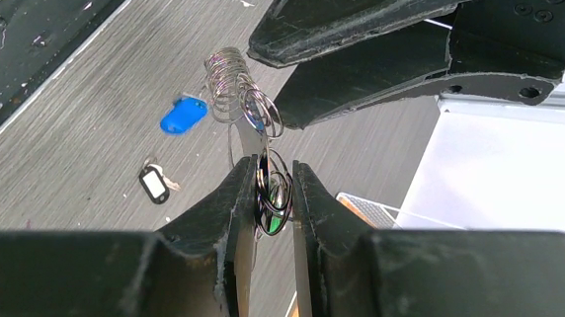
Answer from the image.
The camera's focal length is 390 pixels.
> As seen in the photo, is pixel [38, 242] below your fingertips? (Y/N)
Y
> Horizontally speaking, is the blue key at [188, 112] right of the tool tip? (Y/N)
N
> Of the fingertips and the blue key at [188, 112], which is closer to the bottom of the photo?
the fingertips
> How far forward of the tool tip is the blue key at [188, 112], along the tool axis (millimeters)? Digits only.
204
